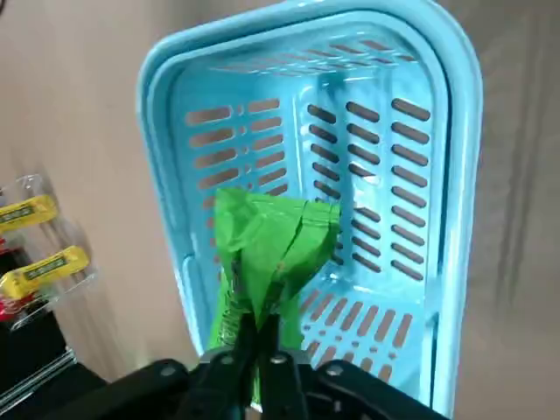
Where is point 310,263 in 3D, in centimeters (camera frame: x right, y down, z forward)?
(1.2, 2.3, 14.6)

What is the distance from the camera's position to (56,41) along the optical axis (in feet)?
2.02

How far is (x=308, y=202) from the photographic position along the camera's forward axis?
0.16 m

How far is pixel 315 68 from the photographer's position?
313 mm

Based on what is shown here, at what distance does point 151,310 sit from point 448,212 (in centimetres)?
75.4

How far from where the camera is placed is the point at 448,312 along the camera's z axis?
7.04 inches

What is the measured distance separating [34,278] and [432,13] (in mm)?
935

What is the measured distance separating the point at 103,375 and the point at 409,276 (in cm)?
119.4

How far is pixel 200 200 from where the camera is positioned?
0.31m

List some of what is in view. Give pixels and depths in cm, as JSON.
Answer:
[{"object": "blue basket", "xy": [461, 131], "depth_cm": 14.7}, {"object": "green snack bag", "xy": [272, 249], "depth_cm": 14.7}]

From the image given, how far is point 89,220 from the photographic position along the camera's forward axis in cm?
79.2

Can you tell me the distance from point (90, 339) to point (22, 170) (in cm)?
57.1

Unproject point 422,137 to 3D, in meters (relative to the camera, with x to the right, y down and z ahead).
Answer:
(0.134, -0.070, 0.321)

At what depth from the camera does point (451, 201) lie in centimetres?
16.0

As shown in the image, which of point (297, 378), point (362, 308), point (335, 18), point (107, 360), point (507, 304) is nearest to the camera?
point (297, 378)

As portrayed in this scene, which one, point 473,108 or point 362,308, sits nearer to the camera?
point 473,108

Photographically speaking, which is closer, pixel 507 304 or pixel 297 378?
pixel 297 378

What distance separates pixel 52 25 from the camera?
0.61 m
